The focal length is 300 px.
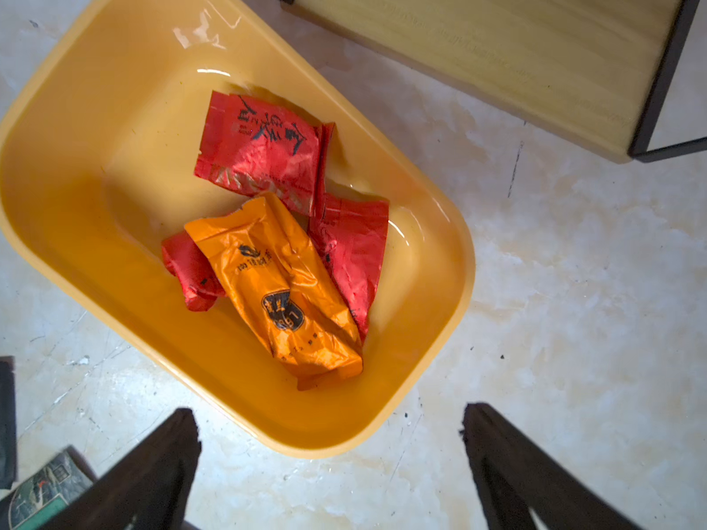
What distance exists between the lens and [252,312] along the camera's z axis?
7.07 inches

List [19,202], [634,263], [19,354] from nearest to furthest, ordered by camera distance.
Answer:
1. [19,202]
2. [19,354]
3. [634,263]

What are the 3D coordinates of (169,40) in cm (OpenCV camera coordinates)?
(-10.8, -12.2, 16.2)

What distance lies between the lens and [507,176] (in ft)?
0.822

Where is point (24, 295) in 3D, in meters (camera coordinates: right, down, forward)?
(-0.238, 0.020, 0.193)

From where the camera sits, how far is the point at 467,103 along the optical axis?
0.791 ft

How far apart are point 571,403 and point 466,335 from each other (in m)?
0.112

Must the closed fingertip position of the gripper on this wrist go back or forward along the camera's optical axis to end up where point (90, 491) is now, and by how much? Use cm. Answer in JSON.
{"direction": "back", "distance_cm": 3.5}

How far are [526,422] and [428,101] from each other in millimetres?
260

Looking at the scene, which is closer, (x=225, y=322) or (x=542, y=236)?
(x=225, y=322)

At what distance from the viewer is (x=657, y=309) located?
0.283 metres

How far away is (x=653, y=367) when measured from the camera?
0.285 meters

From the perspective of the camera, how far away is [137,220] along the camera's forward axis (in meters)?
0.201

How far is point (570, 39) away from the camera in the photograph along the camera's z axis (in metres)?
0.242

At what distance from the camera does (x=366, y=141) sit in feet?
0.556

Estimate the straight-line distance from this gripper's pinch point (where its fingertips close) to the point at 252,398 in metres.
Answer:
0.100

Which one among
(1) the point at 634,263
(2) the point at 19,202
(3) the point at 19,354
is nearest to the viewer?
(2) the point at 19,202

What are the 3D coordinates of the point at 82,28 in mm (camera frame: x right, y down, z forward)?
(-135, -110, 135)

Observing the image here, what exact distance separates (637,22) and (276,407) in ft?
1.248

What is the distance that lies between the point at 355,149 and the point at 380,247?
0.209 ft

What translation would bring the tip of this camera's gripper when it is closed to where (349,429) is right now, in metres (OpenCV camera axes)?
(0.005, 0.041, 0.081)

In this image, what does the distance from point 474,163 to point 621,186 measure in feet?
0.428

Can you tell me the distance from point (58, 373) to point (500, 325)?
0.344 metres

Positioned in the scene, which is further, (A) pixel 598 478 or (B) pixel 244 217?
(A) pixel 598 478

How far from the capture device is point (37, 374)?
19.8 cm

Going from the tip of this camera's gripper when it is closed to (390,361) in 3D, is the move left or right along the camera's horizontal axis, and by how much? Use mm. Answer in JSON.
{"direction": "right", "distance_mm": 31}
